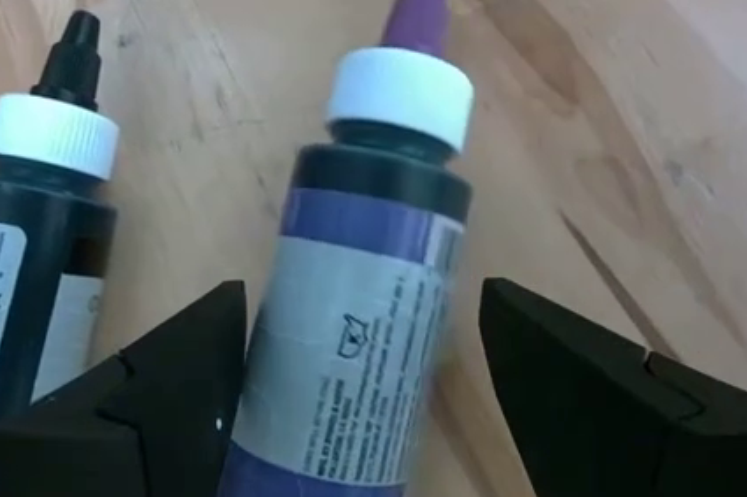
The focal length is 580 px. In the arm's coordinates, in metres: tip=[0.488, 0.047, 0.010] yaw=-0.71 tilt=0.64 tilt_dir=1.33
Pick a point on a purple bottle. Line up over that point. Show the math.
Purple bottle: pixel (352, 315)
Where the gripper would land: (376, 312)
Offset right in the image ≈ 0.001 m
Offset up in the image ≈ -0.001 m
Image right, in the arm's axes = (cos(yaw), sin(yaw)) = (cos(-0.71), sin(-0.71)) = (0.758, -0.652)
Image up, in the arm's axes = (-sin(yaw), cos(yaw)) = (0.652, 0.758)
Move = offset right × image right + offset up × image up = 0.001 × (0.758, -0.652) + (-0.001) × (0.652, 0.758) = (0.000, -0.001) m
New position = tip + move = (0.488, 0.047) + (0.000, -0.001) = (0.488, 0.046) m
Distance to move = √(0.000² + (-0.001)²) = 0.001 m
Lined up before the move (within 0.02 m)? 0.001 < 0.02, so yes
